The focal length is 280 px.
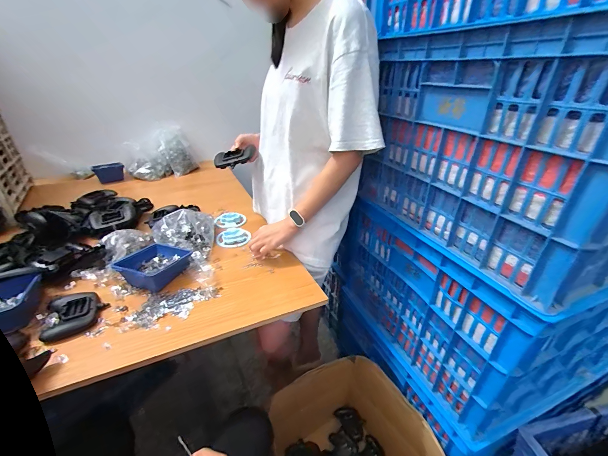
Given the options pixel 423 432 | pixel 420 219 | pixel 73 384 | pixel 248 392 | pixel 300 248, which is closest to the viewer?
pixel 73 384

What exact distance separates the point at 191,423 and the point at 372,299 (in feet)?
2.803

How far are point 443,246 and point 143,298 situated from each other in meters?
0.683

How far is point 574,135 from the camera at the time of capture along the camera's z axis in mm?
402

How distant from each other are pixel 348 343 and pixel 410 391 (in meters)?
0.490

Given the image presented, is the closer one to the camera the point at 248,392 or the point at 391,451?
the point at 391,451

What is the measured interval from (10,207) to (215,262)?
75.8 cm

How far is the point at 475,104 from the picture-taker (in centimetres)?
53.0

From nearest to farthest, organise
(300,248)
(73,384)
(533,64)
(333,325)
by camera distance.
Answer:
(533,64), (73,384), (300,248), (333,325)

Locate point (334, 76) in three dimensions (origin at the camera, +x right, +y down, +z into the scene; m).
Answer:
(0.064, -0.318, 0.594)

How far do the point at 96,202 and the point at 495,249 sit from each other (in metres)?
1.212

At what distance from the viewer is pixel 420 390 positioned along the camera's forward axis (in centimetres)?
80.6

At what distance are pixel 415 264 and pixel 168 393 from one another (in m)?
1.073

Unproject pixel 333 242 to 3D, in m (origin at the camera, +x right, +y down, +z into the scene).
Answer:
(0.081, 0.040, 0.770)

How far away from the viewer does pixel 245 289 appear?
676 mm

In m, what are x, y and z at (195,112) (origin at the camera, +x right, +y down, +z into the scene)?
(-0.529, -0.564, 1.382)

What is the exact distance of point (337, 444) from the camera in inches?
39.68

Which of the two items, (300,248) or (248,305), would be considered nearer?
(248,305)

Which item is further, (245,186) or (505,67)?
(245,186)

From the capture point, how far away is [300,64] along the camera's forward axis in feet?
2.117

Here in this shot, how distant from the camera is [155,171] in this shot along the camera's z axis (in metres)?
1.273

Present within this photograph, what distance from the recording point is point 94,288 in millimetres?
663

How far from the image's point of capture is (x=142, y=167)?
1240mm
